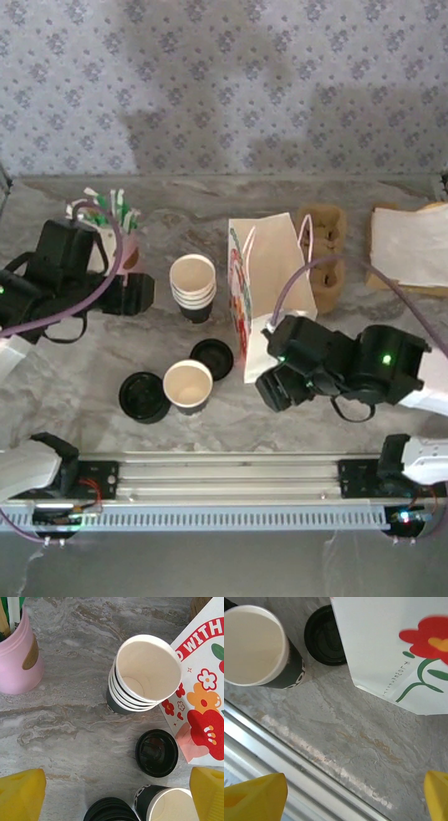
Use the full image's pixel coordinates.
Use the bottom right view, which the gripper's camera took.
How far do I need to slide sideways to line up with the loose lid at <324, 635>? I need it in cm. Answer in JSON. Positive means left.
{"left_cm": 4.8}
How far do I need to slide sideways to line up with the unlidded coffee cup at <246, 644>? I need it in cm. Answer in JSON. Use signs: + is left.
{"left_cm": 14.3}
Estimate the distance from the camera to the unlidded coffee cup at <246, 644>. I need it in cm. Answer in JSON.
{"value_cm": 24.5}
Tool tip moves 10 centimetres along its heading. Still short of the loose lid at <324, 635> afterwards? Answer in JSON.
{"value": true}
